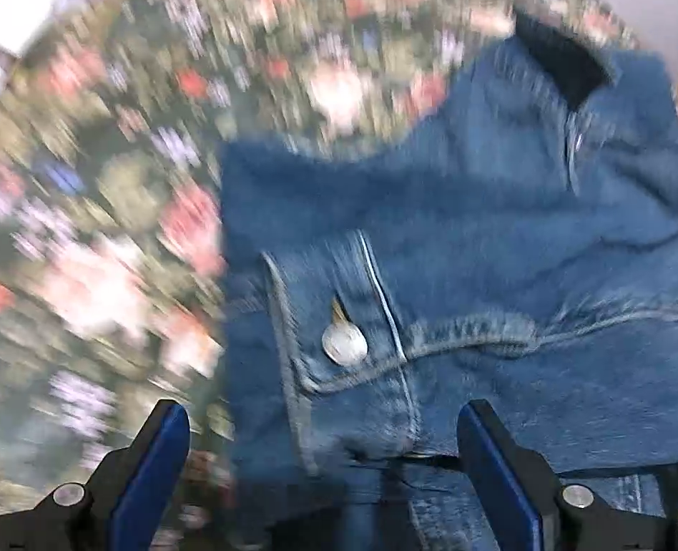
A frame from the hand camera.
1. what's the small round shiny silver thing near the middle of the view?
It's a metal button on the garment.
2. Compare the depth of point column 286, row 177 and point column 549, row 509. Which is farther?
Point column 286, row 177.
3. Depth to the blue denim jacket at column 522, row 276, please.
194 millimeters.
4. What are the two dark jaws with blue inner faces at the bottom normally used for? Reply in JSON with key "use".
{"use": "gripping and holding objects"}
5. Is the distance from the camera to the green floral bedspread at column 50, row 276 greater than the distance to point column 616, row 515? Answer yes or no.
Yes.
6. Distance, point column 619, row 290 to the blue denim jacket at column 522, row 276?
54 millimeters.
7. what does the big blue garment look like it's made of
blue denim fabric
